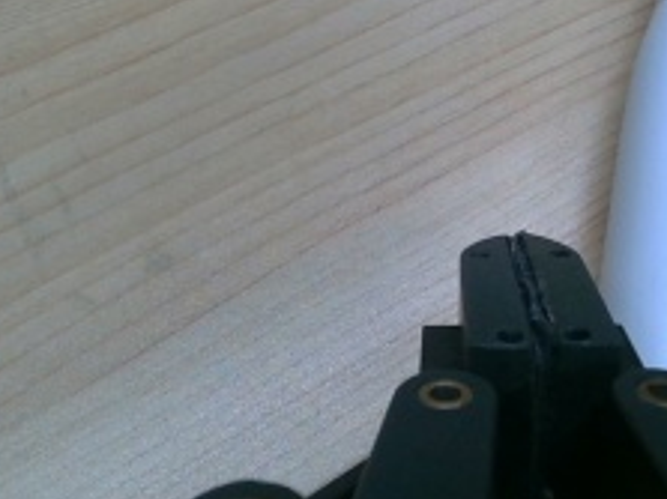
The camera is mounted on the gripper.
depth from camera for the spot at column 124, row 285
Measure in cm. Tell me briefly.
The depth is 14.2 cm.

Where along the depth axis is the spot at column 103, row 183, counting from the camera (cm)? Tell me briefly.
It's roughly 15.2 cm from the lens.

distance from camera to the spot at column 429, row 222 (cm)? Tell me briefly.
The depth is 14.2 cm.

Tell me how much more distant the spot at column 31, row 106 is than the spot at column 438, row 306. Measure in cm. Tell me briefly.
Depth difference is 2.5 cm.

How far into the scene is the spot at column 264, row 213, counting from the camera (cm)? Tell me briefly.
Estimated at 14.6 cm.

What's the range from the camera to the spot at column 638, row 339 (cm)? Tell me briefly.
Depth: 11.5 cm.

